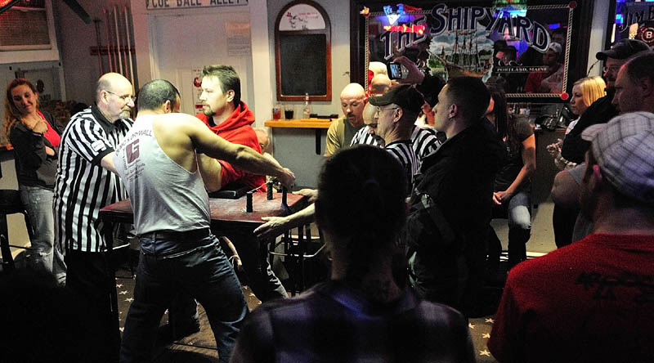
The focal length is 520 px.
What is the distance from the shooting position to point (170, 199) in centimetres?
248

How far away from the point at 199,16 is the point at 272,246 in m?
3.36

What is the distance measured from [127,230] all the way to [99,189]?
98 centimetres

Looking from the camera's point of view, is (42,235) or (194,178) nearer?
(194,178)

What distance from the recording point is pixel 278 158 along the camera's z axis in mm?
6133

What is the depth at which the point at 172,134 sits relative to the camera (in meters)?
2.45

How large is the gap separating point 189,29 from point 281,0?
1296 mm

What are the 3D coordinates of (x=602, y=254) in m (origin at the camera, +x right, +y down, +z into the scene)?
(0.65, 0.17, 1.22)

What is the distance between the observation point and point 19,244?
224 inches

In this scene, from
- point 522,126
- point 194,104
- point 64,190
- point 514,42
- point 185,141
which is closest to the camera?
point 185,141

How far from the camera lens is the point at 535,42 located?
5.23 metres

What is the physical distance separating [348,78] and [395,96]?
2.95m

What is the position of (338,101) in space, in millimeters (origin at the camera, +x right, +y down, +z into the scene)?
(133, -897, 5863)

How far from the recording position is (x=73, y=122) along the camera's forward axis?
3.29 metres

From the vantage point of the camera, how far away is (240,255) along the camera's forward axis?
10.6 ft

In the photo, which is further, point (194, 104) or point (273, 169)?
point (194, 104)

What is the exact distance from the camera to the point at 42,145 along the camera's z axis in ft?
14.2

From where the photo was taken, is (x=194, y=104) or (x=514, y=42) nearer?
(x=514, y=42)

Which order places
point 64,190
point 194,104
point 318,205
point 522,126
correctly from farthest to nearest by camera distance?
point 194,104 → point 522,126 → point 64,190 → point 318,205

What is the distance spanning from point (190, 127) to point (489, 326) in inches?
104

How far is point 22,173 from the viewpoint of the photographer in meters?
4.32

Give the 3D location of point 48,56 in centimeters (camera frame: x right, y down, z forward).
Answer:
(-338, -153, 634)

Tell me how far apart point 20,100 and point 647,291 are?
15.2ft
